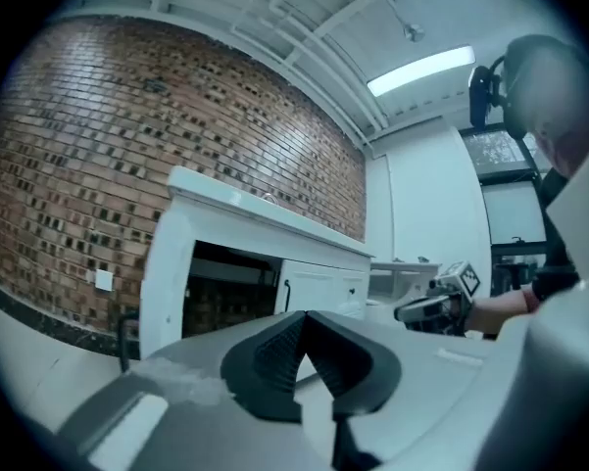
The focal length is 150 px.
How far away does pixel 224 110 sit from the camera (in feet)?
2.65

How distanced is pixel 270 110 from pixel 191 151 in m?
0.80

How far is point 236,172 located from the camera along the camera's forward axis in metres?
0.86

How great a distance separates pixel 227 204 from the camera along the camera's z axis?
0.34 m

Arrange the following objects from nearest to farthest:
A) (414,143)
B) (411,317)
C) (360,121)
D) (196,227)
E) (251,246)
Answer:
(411,317) < (196,227) < (251,246) < (414,143) < (360,121)

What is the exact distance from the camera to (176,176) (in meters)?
0.27

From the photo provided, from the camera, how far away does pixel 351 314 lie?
741 mm

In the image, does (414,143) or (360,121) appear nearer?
(414,143)

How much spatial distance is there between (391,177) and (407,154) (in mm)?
444

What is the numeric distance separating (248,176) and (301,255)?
0.67m

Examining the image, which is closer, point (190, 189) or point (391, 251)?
point (190, 189)

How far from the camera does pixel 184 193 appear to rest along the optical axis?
29.3cm

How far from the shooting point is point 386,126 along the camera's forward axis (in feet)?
5.94

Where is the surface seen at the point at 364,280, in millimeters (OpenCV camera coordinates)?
(428, 280, 840)

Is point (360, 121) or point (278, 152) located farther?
point (360, 121)

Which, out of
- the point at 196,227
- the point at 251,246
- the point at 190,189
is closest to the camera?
the point at 190,189

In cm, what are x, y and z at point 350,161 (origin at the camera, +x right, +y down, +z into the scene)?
(75.8, -101.8, 180.7)

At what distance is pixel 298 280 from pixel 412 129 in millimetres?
2728

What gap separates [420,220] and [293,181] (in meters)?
1.49

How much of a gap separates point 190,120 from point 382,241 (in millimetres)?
2174

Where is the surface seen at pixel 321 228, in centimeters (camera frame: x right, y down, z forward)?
(10.4, -2.6, 55.0)

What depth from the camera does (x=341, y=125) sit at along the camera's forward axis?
180.3 centimetres

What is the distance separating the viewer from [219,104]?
2.551 ft
